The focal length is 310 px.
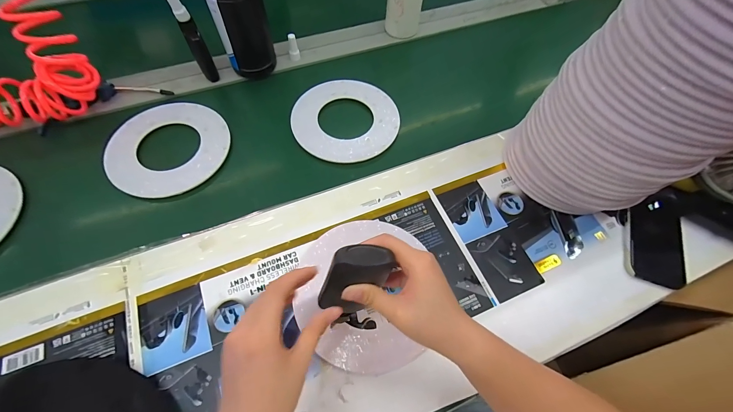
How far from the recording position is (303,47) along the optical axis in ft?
2.156

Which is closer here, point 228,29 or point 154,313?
point 154,313

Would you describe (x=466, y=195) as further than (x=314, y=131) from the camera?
No

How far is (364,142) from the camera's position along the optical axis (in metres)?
0.549

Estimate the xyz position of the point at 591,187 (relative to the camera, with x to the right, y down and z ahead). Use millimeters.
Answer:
(327, -27, 455)

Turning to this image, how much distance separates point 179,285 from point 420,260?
1.128 feet

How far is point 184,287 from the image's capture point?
0.425m

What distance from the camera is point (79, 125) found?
555 mm

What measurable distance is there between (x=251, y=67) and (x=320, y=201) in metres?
0.318

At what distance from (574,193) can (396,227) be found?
0.278m

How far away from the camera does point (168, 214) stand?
0.486m

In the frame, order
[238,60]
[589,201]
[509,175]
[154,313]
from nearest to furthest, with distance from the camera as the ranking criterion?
1. [154,313]
2. [589,201]
3. [509,175]
4. [238,60]

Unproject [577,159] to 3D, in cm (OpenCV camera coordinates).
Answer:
(30.7, -6.7, 45.7)

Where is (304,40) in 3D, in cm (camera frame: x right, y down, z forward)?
(-13.0, -34.5, 65.5)

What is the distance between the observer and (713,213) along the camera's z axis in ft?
1.616

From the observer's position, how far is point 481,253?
0.465 meters

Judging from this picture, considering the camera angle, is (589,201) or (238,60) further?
(238,60)

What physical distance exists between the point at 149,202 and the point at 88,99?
0.231 m

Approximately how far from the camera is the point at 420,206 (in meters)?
0.498

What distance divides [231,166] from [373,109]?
27.4cm

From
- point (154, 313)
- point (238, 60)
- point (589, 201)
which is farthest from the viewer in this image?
point (238, 60)

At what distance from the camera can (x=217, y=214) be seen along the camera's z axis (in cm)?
48.9

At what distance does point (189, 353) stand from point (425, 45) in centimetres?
73.7
